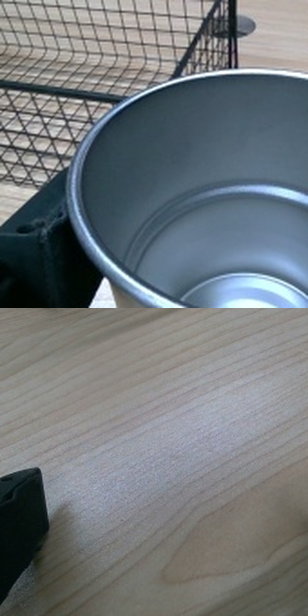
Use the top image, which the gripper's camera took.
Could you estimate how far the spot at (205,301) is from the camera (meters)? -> About 0.115 m.
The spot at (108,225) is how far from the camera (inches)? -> It's 3.4 in away.
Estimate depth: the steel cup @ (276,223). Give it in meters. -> About 0.114 m.
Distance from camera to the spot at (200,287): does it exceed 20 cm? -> No.
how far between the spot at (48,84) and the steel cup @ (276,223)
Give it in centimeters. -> About 25.6 cm apart.
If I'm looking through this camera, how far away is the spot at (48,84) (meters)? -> Looks like 0.330 m.
